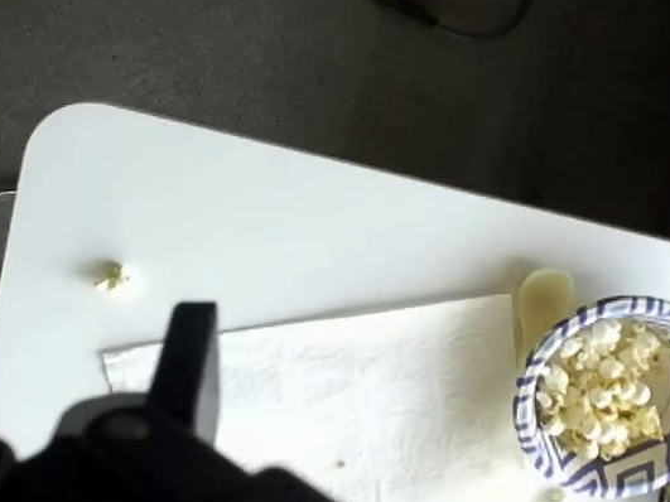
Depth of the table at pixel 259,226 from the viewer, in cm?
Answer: 60.9 cm
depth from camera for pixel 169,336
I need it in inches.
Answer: 5.6 in
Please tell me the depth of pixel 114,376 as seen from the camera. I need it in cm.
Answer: 62.3 cm
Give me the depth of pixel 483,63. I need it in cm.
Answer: 143.4 cm
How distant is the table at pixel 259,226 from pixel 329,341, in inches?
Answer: 3.7 in
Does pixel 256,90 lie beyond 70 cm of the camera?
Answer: Yes
